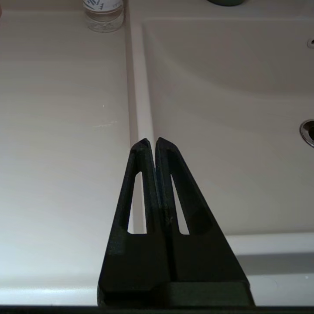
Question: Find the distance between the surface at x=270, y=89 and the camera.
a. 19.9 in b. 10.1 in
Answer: a.

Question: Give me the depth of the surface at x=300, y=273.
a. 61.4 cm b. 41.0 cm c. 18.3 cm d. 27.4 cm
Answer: d.

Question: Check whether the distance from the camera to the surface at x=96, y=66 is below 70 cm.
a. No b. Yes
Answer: b.

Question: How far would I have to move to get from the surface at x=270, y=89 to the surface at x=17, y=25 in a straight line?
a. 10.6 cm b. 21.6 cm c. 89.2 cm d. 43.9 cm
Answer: d.

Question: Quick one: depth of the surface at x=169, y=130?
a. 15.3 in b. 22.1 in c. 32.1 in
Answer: a.

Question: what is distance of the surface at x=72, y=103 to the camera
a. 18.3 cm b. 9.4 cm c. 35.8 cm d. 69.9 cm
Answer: c.

